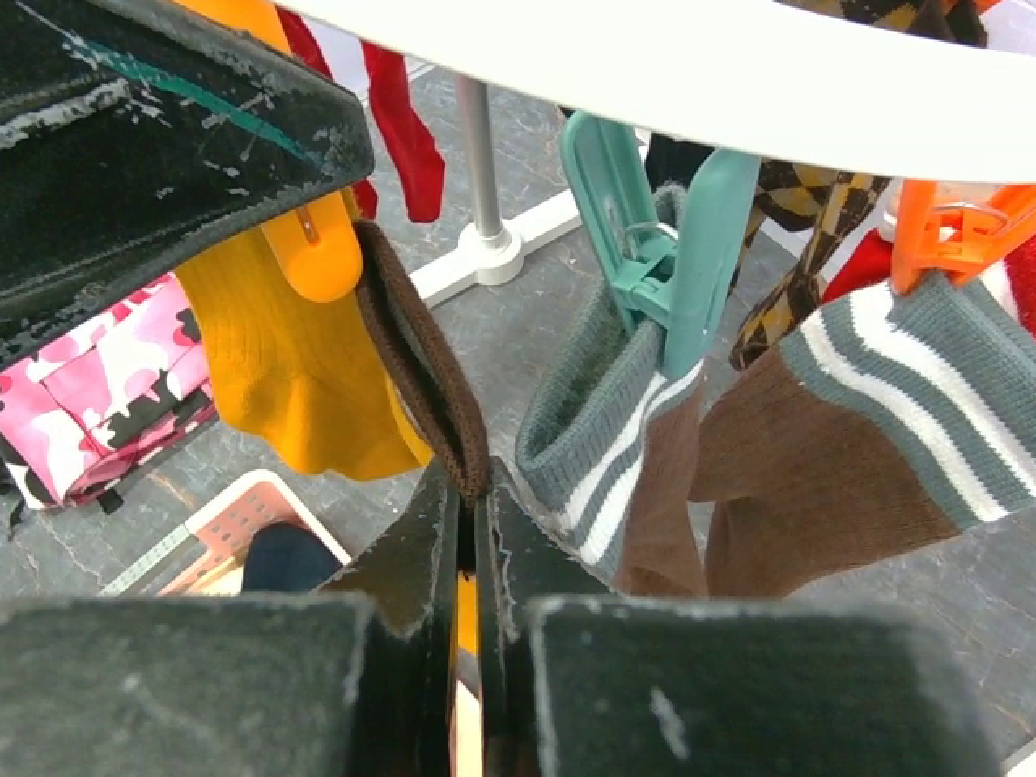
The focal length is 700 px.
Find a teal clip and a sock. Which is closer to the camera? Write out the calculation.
Teal clip: at (669, 267), depth ≈ 12.7 cm
Sock: at (907, 424), depth ≈ 18.8 cm
Compare the depths: 12.7 < 18.8
Closer: teal clip
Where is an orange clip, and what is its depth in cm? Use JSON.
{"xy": [311, 238], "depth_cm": 11.9}
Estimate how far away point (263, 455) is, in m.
0.57
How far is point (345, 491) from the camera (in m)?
0.55
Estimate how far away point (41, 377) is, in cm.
57.5
